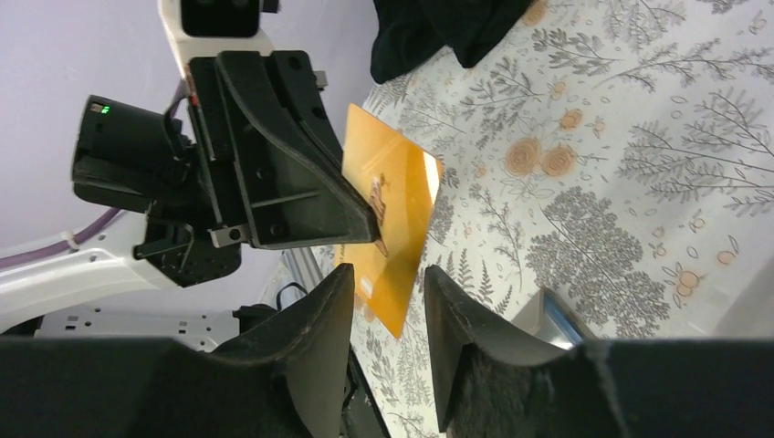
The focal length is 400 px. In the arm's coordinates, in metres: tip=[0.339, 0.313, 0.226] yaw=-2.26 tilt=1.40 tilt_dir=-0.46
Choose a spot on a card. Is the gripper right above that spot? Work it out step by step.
Card: at (388, 210)
Going straight down, the gripper lands at: (401, 274)
Error right in the picture ≈ 0.008 m (as if seen from straight overhead; perspective puts the point's pixel left of the landing spot)
Error up in the picture ≈ 0.021 m
Picture right, in the arm's axes = (cos(yaw), sin(yaw)) = (cos(-2.26), sin(-2.26)) = (-0.636, -0.772)
Picture up, in the arm's axes = (-sin(yaw), cos(yaw)) = (0.772, -0.636)
Move = error right × picture right + error up × picture up = 0.008 × (-0.636, -0.772) + 0.021 × (0.772, -0.636) = (0.011, -0.020) m
Target = tip + move = (0.339, 0.313) + (0.011, -0.020) = (0.350, 0.293) m
Length of the move = √(0.011² + (-0.020)²) = 0.023 m
Lined up (within 0.02 m)? 0.023 ≥ 0.02, so no
